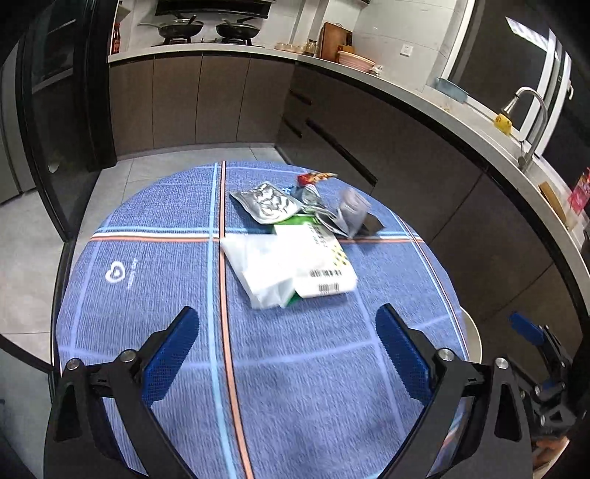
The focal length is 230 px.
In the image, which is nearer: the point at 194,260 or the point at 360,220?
the point at 194,260

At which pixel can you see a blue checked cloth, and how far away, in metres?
(155, 228), 0.251 metres

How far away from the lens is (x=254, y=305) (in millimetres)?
212

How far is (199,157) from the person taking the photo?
1.37 meters

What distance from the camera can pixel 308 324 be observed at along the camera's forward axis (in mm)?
223

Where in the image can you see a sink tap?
[543, 121]

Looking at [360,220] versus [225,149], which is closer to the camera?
[360,220]

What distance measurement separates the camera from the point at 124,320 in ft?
0.56

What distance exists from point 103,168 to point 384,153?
5.625 feet

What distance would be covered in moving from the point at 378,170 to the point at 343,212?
0.67 meters

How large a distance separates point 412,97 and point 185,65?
124.9cm

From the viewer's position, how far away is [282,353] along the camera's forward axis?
19.7 cm

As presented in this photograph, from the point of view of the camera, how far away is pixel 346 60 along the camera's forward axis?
114.2cm

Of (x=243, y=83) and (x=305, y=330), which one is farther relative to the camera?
(x=243, y=83)

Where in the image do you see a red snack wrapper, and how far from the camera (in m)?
(315,178), 0.312 m

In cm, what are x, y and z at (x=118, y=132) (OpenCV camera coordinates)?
(-114.7, -77.0, 104.1)

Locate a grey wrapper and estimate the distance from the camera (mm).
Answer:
(353, 211), 278 mm

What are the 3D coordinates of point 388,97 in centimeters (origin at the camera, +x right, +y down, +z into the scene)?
(38.2, -58.2, 67.2)

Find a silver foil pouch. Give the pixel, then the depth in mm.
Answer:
(268, 202), 296 mm

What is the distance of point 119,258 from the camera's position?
0.685 ft

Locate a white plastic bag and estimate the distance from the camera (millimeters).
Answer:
(257, 268), 218 millimeters

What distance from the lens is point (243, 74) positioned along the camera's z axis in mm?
1122

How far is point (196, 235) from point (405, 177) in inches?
29.12
